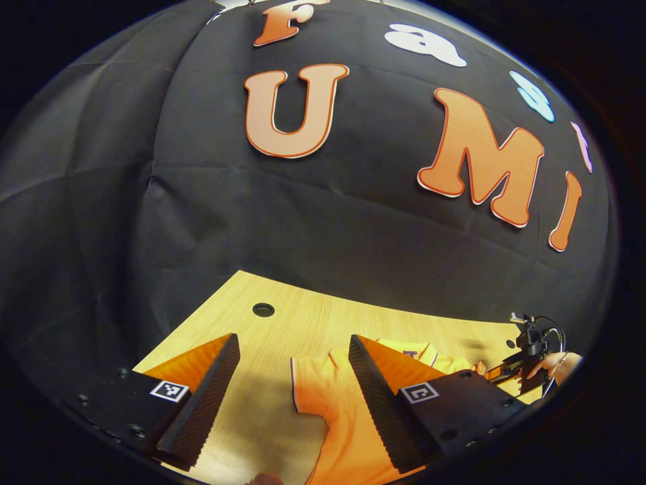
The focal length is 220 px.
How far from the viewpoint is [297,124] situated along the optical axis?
18.26 inches

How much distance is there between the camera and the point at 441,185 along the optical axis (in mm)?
437

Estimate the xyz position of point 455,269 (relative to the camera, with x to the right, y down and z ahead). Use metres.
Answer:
(0.382, 0.084, 0.529)

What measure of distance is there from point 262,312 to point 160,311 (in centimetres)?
47.5

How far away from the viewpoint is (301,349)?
401 mm

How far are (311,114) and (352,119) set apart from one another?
9.9 cm

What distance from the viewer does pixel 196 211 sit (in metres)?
0.558

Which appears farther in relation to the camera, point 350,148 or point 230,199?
point 230,199

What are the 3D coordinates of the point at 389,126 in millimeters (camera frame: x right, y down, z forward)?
(161, -297, 408)

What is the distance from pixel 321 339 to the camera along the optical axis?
0.445 metres

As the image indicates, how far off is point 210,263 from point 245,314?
27.7cm

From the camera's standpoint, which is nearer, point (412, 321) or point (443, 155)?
point (443, 155)

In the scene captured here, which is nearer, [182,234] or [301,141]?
[301,141]

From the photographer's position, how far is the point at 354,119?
42.0cm

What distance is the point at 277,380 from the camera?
0.312 meters

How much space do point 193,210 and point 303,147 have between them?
0.381 meters

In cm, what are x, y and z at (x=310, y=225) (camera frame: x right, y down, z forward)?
(-3.3, -5.0, 57.4)

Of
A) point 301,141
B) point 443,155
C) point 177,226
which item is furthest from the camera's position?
point 177,226

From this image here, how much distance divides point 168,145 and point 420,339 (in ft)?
3.089

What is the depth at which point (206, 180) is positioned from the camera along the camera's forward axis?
532 mm

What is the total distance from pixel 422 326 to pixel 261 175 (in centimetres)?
67.0

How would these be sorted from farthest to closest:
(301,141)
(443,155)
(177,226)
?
(177,226) → (301,141) → (443,155)

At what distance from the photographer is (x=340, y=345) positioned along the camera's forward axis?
0.435 m
